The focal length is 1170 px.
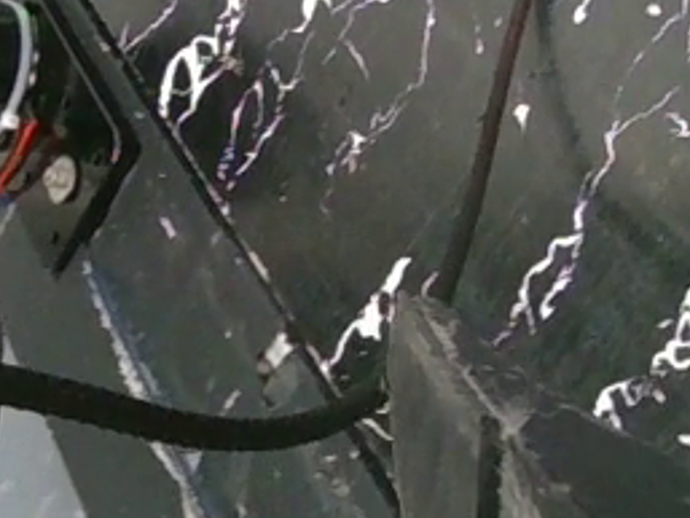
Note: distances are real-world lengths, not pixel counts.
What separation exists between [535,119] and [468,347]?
0.614ft

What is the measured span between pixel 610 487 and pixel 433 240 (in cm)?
23.6

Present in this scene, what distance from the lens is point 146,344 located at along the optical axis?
419mm

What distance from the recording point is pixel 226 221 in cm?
39.8

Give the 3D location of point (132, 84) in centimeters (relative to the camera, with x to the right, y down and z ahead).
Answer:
(-8.5, -7.0, 45.6)

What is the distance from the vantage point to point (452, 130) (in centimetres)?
32.2

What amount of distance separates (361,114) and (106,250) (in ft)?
0.477

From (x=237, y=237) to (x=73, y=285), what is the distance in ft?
0.322

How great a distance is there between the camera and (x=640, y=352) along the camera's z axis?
27.2cm

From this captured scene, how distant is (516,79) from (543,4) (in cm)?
2.1

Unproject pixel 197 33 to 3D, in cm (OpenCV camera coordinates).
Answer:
(-5.4, -8.2, 41.8)

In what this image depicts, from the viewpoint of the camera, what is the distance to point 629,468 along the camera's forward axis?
0.092m

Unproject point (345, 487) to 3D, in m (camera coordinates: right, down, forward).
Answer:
(-0.001, 0.064, 0.337)

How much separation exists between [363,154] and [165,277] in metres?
0.107

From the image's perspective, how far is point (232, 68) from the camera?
400mm

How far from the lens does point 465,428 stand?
10.8 centimetres

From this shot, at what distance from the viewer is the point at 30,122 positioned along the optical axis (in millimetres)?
482

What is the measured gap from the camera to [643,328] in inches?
10.74
